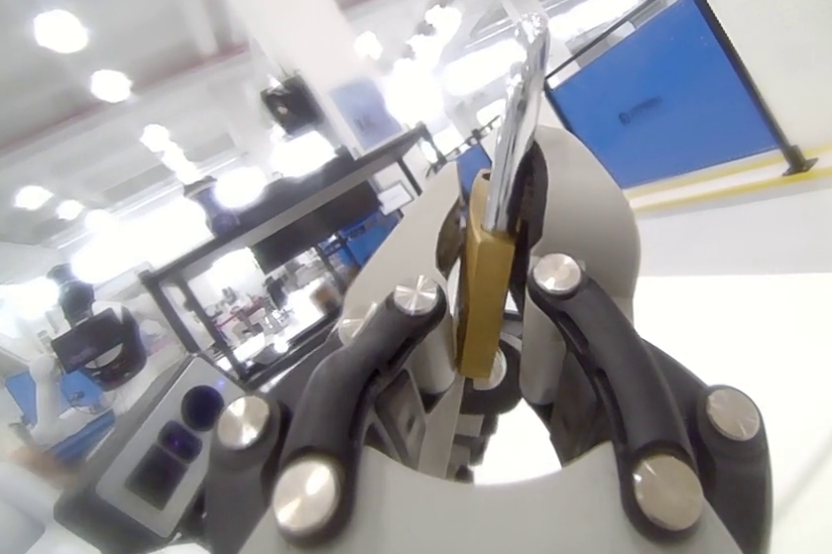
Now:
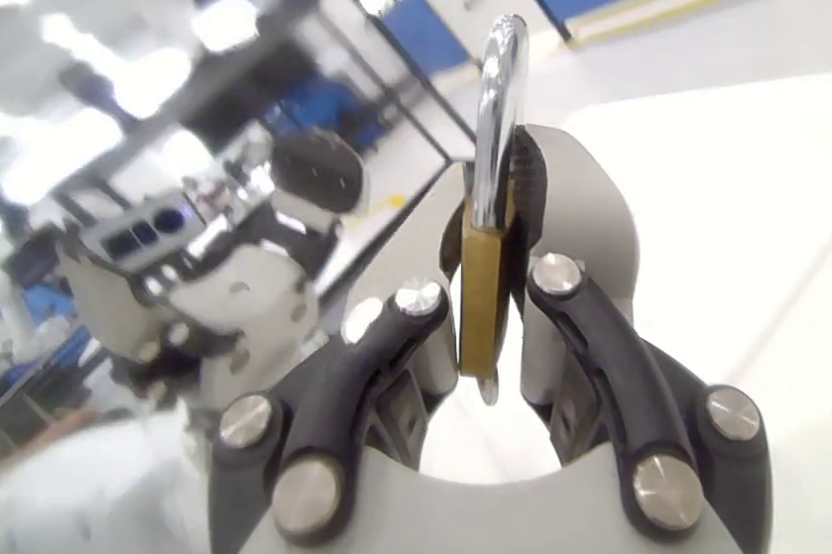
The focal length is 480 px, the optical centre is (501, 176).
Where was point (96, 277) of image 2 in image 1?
moved
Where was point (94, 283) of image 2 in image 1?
moved
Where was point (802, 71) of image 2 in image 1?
out of view
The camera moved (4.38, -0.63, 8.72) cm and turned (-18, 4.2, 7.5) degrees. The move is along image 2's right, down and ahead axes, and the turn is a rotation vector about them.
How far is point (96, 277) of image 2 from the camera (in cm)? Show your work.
Match in image 1: it moved, so can't triangulate
Depth by eye: about 24.2 cm
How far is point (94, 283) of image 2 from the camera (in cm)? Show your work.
Match in image 1: it moved, so can't triangulate
Depth by eye: about 24.1 cm
